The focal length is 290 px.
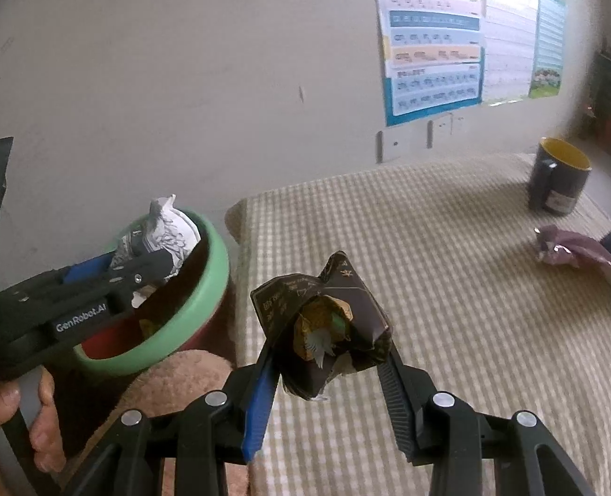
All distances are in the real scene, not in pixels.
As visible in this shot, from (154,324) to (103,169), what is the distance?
0.925 feet

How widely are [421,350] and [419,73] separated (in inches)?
25.00

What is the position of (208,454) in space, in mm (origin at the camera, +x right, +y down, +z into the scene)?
(-24, 47, 51)

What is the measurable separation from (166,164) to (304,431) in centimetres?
46.1

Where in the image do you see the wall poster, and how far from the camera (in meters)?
(435, 52), 0.532 meters

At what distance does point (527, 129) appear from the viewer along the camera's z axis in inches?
35.88

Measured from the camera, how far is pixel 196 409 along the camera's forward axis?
0.068m

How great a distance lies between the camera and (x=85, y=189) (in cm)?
39.0

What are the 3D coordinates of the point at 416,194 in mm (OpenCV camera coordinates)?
(143, -72, 352)

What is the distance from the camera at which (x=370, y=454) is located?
6.63 inches

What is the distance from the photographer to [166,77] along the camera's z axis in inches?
14.19

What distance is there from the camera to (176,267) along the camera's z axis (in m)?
0.187

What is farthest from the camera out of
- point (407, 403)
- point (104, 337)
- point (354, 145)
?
point (354, 145)

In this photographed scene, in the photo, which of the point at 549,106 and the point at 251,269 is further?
the point at 549,106

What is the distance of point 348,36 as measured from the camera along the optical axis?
0.443m

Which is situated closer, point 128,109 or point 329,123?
point 128,109

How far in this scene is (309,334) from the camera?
9.3 cm

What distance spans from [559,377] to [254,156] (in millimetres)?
569
